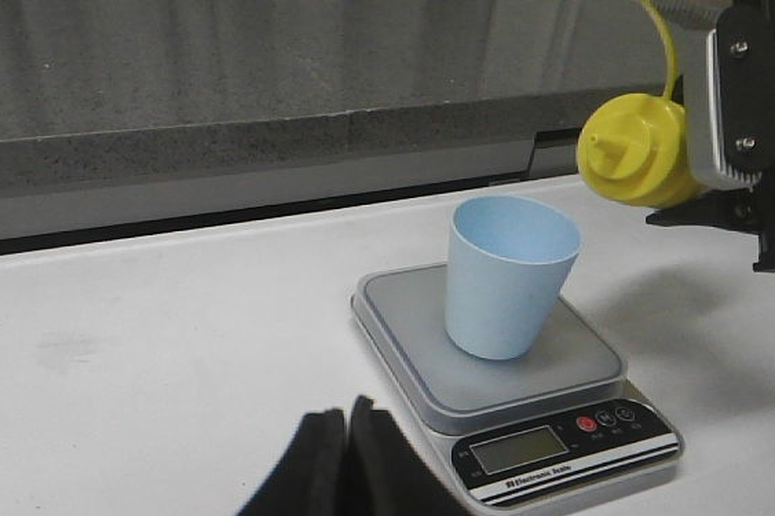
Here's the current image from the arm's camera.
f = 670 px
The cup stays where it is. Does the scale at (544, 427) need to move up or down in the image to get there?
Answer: Up
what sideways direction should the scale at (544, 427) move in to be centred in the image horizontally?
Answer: Left
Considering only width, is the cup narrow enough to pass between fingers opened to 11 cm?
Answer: Yes
